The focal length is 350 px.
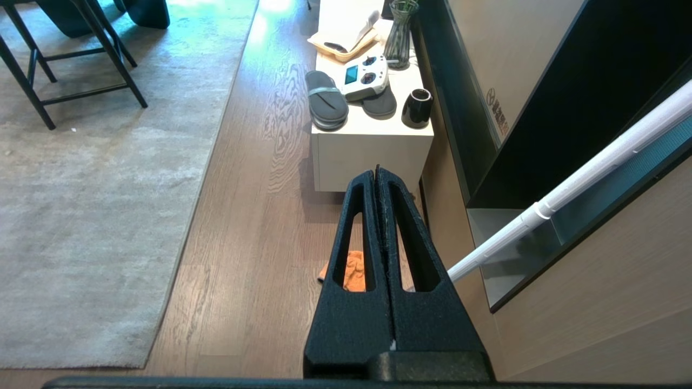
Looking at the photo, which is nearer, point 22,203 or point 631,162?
point 631,162

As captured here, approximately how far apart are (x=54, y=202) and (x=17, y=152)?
1.257 feet

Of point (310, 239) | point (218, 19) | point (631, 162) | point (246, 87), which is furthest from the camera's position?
point (218, 19)

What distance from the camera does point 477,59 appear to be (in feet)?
3.027

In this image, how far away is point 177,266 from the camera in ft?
3.980

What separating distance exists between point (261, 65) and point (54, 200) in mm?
1170

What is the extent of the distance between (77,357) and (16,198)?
758 mm

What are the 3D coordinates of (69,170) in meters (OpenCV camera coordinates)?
(-1.153, -0.097, 1.444)

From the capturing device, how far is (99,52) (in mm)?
1769

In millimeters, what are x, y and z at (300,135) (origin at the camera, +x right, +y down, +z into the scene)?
(-208, -275, 1632)

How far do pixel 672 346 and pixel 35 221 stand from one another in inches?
70.91

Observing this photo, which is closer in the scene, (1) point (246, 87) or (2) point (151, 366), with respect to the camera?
(2) point (151, 366)

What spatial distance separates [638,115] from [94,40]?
2.565 metres

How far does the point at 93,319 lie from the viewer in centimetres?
109.4

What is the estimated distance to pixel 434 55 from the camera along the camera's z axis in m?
1.237

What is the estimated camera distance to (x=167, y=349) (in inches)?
41.53

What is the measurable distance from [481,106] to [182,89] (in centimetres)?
152.4

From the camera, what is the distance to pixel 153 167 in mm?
1474

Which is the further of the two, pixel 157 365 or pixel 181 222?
pixel 181 222

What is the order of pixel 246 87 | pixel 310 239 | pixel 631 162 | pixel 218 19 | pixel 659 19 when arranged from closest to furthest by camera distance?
1. pixel 659 19
2. pixel 631 162
3. pixel 310 239
4. pixel 246 87
5. pixel 218 19

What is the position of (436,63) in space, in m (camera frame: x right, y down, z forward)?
(0.326, -0.462, 1.223)

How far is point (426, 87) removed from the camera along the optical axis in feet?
4.336

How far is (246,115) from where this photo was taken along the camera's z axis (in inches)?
66.69
